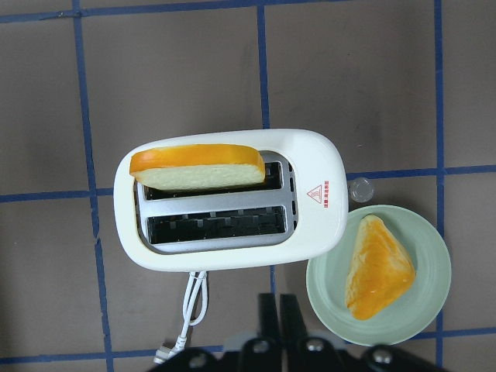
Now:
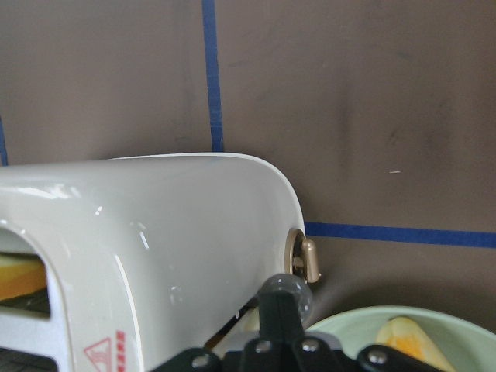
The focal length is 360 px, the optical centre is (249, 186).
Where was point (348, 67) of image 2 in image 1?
[336, 96]
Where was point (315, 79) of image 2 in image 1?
[321, 101]
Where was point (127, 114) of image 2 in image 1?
[205, 119]
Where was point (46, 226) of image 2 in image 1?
[290, 146]
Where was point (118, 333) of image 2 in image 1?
[325, 181]
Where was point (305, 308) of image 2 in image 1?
[354, 190]
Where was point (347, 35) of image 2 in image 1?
[335, 81]
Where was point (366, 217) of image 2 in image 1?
[347, 168]
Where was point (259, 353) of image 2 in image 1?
on the gripper
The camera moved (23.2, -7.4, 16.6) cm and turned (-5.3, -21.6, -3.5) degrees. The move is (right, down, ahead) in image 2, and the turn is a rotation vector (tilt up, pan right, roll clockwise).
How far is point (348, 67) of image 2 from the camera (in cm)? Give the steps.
In image 1: (336, 96)
Lens distortion: small
Corrected for the turn = (336, 96) rotated by (5.3, 21.6, 3.5) degrees = (517, 49)
Disparity in x = 517 - 348 = 169 px
Pixels from centre = 517 - 249 = 268 px
Depth = (focal length * move right - pixels from centre * move ahead) / disparity = (360 * 23.2 - 268 * 16.6) / 169 = (8352 - 4448.8) / 169 = 3903.2 / 169 = 23.1 cm
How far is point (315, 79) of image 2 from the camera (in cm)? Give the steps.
In image 1: (321, 101)
Lens distortion: small
Corrected for the turn = (321, 101) rotated by (5.3, 21.6, 3.5) degrees = (495, 57)
Disparity in x = 495 - 315 = 180 px
Pixels from centre = 495 - 249 = 246 px
Depth = (focal length * move right - pixels from centre * move ahead) / disparity = (360 * 23.2 - 246 * 16.6) / 180 = (8352 - 4083.6) / 180 = 4268.4 / 180 = 23.7 cm
